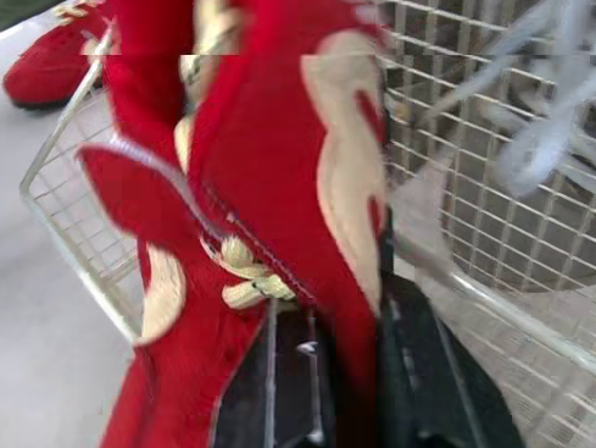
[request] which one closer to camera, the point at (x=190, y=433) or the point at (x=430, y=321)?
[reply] point at (x=430, y=321)
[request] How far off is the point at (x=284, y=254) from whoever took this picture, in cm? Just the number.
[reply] 6.9
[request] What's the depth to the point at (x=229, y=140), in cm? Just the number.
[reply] 6.4
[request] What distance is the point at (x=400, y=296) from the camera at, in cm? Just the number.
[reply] 7.0
